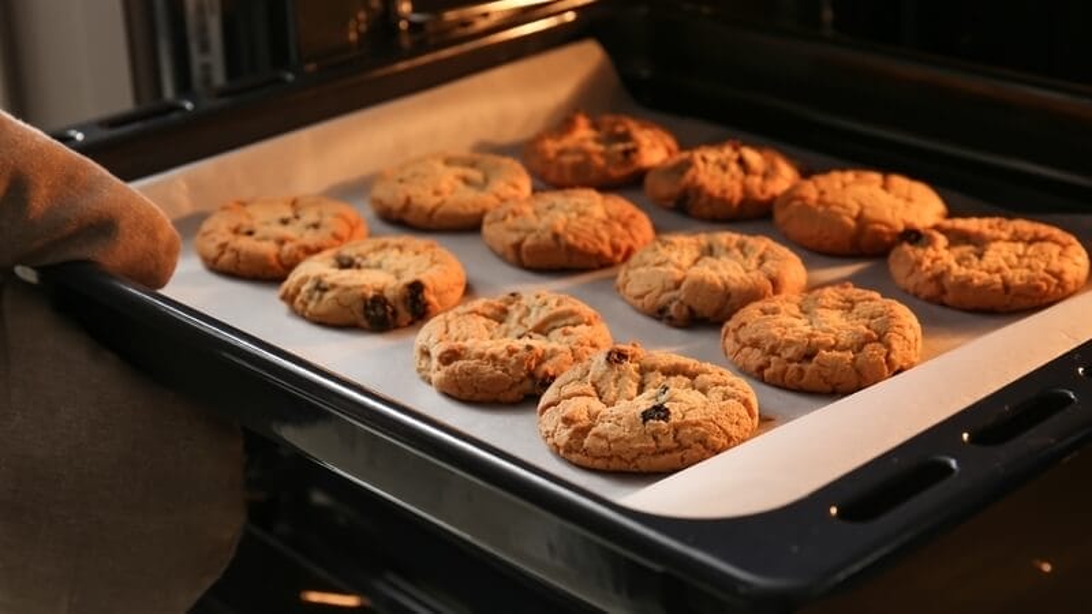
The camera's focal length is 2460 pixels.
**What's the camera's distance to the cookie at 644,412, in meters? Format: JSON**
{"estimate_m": 0.937}

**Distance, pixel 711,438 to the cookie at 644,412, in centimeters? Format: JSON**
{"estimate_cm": 2.8}

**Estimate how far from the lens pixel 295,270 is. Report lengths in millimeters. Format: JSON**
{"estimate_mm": 1100}

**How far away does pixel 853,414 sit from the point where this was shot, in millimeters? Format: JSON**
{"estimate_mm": 910}

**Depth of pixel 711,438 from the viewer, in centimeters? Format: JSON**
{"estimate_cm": 93.0}

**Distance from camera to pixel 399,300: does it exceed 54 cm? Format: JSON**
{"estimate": true}

